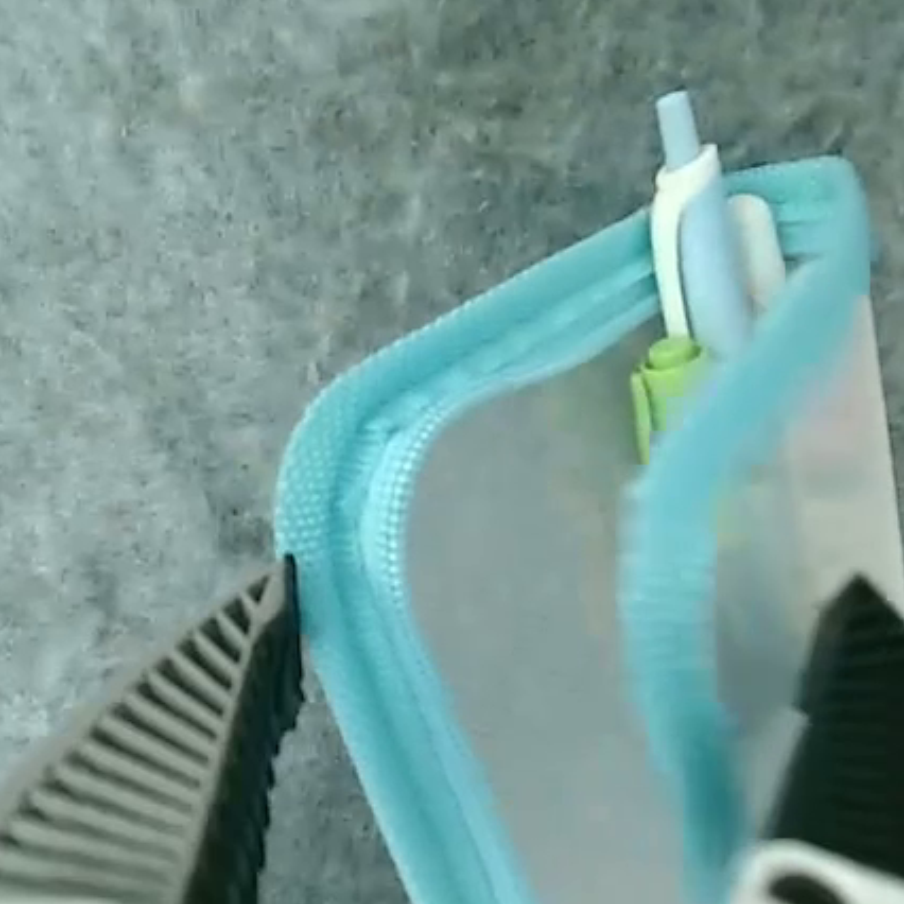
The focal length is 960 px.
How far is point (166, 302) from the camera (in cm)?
18.1
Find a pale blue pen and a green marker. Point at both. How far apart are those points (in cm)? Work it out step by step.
Pale blue pen: at (711, 274), depth: about 14.9 cm
Green marker: at (669, 374), depth: about 14.9 cm
Difference in the image plane: about 1.7 cm
Depth difference = 14.9 - 14.9 = 0.0 cm
Total distance = sqrt(difference in the image plane^2 + depth difference^2) = sqrt(1.7^2 + 0.0^2) = 1.7 cm
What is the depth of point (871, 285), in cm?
17.9
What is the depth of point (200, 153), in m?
0.171
